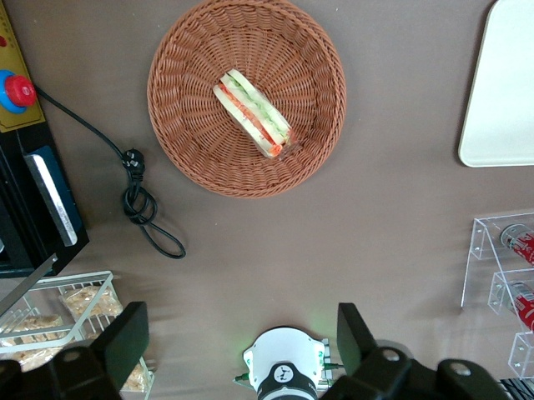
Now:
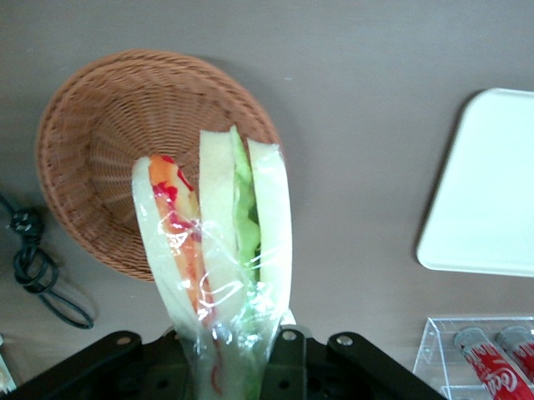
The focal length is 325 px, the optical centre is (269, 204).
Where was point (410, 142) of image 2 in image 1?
[443, 50]
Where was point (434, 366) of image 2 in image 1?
[485, 264]
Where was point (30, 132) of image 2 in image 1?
[134, 84]
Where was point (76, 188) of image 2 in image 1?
[174, 123]
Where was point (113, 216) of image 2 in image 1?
[201, 147]
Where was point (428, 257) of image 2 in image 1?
[469, 155]
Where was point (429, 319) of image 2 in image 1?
[476, 220]
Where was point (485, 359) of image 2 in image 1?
[531, 243]
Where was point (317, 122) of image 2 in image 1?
[363, 43]
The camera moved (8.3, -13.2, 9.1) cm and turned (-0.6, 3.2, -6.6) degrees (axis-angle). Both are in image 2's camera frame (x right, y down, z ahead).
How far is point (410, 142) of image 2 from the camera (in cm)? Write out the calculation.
In image 1: (443, 50)
Lens distortion: small
With the camera's turn undone = (443, 50) rotated by (0.6, -3.2, 6.6) degrees = (437, 70)
Shift in y = 70 - 142 = -72 px
Pixels from centre = 70 - 204 = -134 px
Depth = (focal length × move down - pixels from centre × move ahead) / shift = (325 × (-13.2) - (-134) × 9.1) / (-72) = (-4290 - (-1219.4)) / (-72) = -3070.6 / (-72) = 42.6 cm
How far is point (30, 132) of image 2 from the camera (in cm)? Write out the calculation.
In image 1: (134, 84)
Lens distortion: small
With the camera's turn undone = (134, 84) rotated by (0.6, -3.2, 6.6) degrees = (127, 61)
Shift in x = 127 - 30 = 97 px
Pixels from centre = 127 - 269 = -142 px
Depth = (focal length × move right - pixels from centre × move ahead) / shift = (325 × 8.3 - (-142) × 9.1) / 97 = (2697.5 - (-1292.2)) / 97 = 3989.7 / 97 = 41.1 cm
